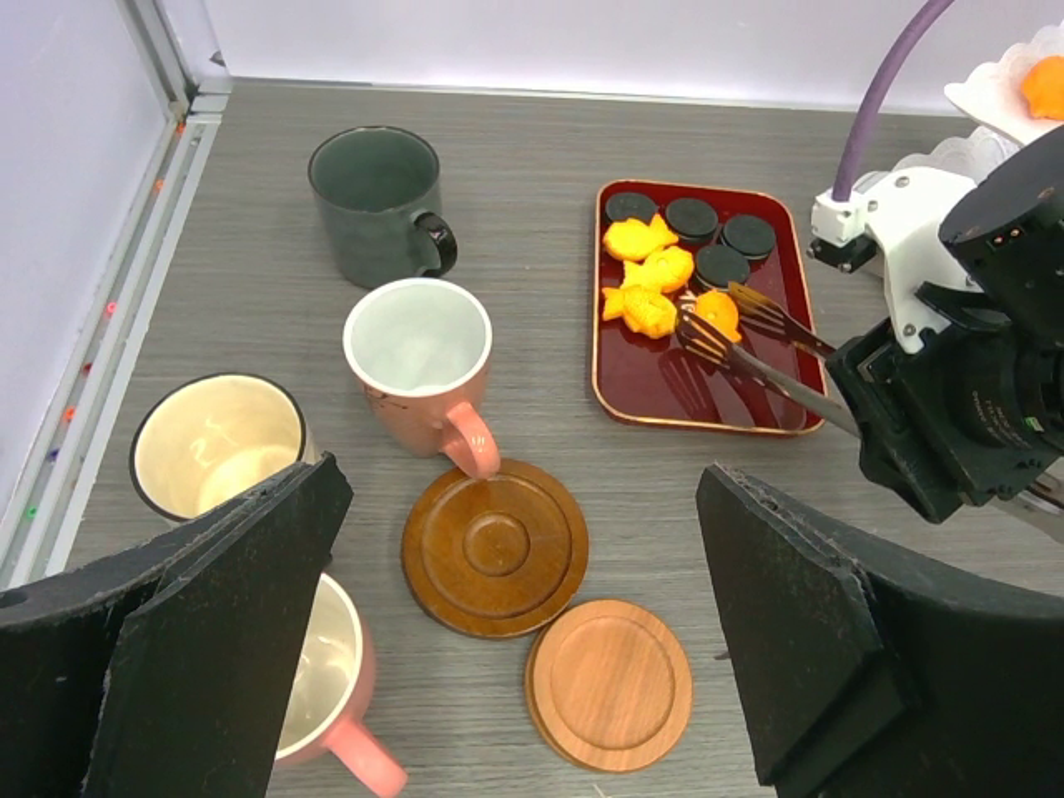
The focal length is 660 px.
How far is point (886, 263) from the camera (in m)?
0.278
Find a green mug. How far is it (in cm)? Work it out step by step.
Location: (374, 175)
Edge pixels: (321, 218), (439, 193)
Span in the image = sqrt((439 - 321)^2 + (218 - 193)^2) = 121 px
Actual span ≈ 8.4 cm
Depth = focal length * actual span / span in the image = 660 * 8.4 / 121 = 45.8 cm
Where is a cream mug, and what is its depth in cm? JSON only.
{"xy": [220, 433], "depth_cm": 37.8}
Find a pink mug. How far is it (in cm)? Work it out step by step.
Location: (419, 331)
Edge pixels: (413, 278), (424, 454)
Span in the image = sqrt((424 - 413)^2 + (454 - 278)^2) = 176 px
Actual span ≈ 10.9 cm
Depth = focal length * actual span / span in the image = 660 * 10.9 / 176 = 40.9 cm
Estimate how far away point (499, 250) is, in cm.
53.3
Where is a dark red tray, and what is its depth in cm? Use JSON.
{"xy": [649, 381], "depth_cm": 47.3}
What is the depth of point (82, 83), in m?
0.515
